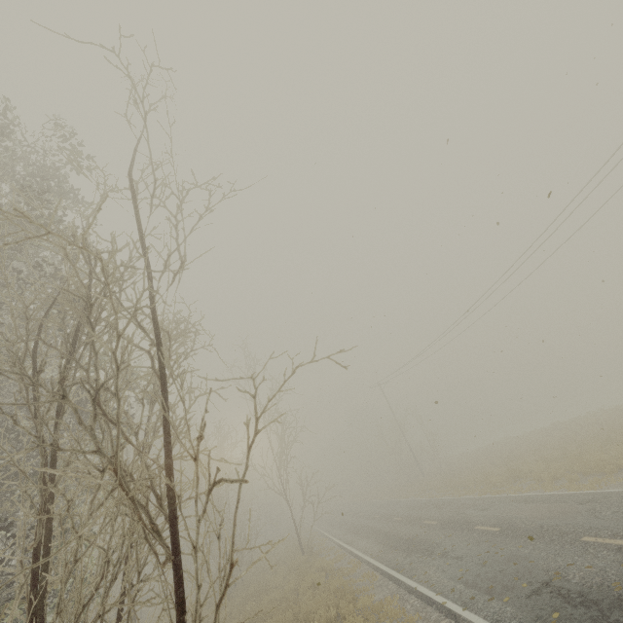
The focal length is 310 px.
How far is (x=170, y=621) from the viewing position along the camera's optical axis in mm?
3195

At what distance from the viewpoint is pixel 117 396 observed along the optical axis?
3.29 meters

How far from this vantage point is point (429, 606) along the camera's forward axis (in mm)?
8391

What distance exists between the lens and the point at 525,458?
74.5 ft

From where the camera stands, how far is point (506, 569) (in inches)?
319

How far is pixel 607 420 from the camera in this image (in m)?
22.7

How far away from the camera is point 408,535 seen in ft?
49.5

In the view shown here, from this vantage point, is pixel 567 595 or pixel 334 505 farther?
pixel 334 505

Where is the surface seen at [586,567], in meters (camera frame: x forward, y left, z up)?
(6.72, -5.93, -5.51)

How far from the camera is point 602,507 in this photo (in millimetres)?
9328

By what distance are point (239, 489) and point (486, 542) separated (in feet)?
36.8

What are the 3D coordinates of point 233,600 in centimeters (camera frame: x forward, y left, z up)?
(1666, 419, -1543)

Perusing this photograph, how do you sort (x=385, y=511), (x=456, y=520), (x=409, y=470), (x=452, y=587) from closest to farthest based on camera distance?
(x=452, y=587)
(x=456, y=520)
(x=385, y=511)
(x=409, y=470)

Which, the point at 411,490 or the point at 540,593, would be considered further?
the point at 411,490

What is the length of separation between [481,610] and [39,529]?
29.0 ft

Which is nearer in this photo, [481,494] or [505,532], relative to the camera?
[505,532]

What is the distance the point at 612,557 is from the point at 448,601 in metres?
3.90

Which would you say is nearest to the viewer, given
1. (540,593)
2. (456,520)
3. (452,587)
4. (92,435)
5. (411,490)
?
(92,435)

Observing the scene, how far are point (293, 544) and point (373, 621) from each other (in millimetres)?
22881
